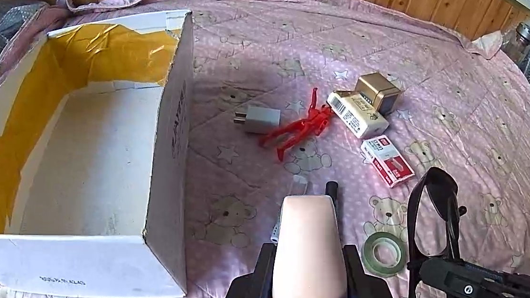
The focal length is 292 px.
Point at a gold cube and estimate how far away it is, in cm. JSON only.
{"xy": [380, 90], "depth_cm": 39.2}
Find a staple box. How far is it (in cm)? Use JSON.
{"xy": [387, 159], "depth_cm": 35.3}
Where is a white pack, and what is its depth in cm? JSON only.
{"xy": [356, 114], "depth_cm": 36.8}
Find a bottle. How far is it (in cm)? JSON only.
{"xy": [527, 36], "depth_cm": 60.3}
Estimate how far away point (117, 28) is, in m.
0.283
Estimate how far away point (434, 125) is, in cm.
44.6
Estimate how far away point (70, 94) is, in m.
0.329
